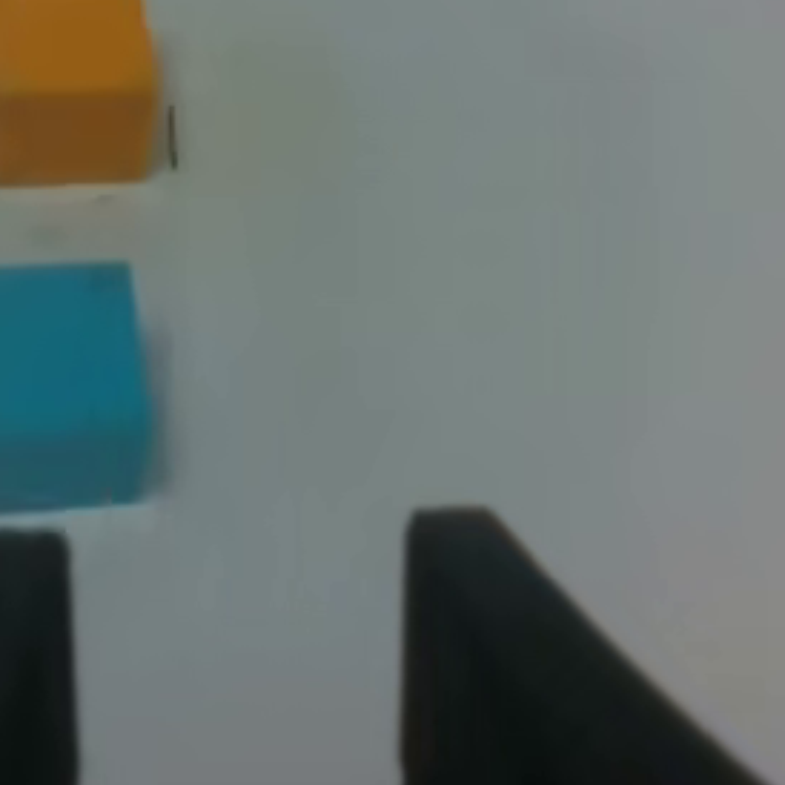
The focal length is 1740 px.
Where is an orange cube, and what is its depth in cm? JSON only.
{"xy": [73, 58], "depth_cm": 40.9}
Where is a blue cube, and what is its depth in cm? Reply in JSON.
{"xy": [53, 402], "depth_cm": 35.9}
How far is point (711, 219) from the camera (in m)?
0.45
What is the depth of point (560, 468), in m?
0.40
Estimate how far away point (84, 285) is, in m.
0.38
